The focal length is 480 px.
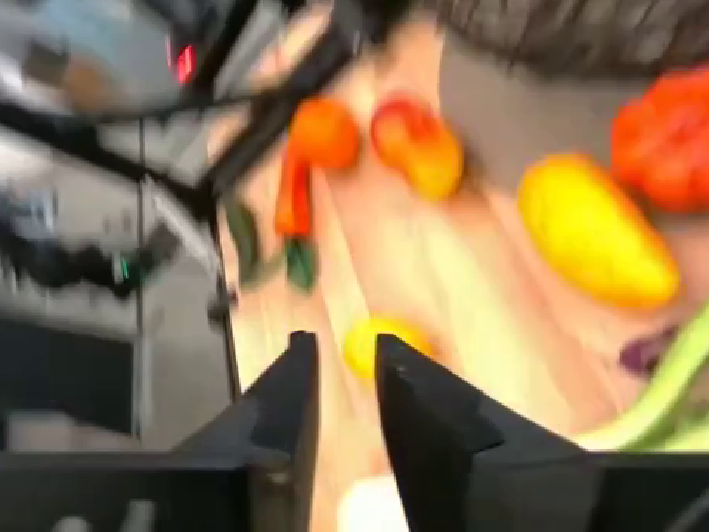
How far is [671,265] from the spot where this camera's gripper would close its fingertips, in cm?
23.7

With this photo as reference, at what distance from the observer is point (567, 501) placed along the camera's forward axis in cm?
4.2

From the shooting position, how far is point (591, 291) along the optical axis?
0.301 metres

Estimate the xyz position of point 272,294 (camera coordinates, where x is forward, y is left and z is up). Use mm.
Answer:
(544, 96, -33)

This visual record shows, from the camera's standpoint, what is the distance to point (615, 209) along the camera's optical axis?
288mm

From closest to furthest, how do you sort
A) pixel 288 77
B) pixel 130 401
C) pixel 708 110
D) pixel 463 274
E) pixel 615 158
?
pixel 708 110 < pixel 615 158 < pixel 463 274 < pixel 288 77 < pixel 130 401

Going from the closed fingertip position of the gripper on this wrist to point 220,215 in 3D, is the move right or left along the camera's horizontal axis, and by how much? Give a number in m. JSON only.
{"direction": "left", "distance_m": 0.194}

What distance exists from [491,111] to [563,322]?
19.0 cm

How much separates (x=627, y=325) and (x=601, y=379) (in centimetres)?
3.6

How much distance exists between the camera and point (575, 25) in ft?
0.892

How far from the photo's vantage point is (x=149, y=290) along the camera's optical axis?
2696 millimetres

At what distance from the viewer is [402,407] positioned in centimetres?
8.3

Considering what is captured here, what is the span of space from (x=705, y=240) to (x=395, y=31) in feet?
1.233

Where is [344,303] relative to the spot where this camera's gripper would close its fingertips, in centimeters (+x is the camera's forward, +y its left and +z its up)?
(35.6, 1.0, -1.7)

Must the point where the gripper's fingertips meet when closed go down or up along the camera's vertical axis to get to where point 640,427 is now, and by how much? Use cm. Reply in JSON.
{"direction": "down", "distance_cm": 6.5}

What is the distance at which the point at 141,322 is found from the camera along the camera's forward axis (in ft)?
8.649

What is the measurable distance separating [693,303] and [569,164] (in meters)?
0.105

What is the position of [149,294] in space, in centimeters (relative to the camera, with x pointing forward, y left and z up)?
(268.2, 119.7, -16.8)

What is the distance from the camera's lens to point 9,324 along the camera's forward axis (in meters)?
2.174

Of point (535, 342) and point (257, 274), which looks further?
point (257, 274)

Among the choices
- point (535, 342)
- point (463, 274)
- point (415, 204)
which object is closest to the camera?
point (535, 342)

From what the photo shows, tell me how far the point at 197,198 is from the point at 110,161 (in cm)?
13.0

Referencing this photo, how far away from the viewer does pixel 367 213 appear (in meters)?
0.481

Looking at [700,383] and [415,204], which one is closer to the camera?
[700,383]

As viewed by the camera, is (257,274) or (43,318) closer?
(257,274)

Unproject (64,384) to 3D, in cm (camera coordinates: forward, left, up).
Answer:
(214.1, 138.7, -56.9)

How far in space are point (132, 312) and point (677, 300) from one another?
286.5 centimetres
